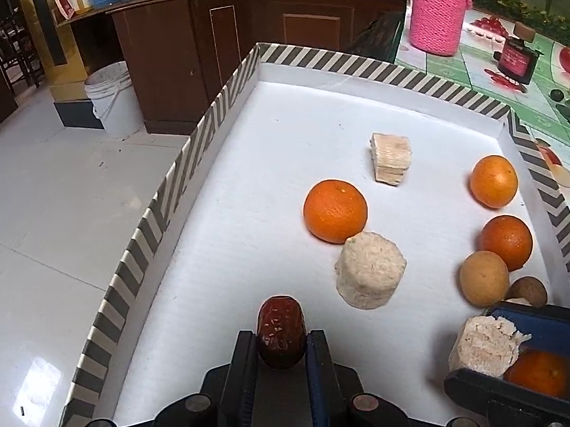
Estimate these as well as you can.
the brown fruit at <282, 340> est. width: 1.8 centimetres
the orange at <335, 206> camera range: 14.3 centimetres
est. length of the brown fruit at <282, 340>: 2.8 centimetres
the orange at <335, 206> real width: 3.0 centimetres
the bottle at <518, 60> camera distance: 30.7 centimetres
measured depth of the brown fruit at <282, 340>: 11.5 centimetres
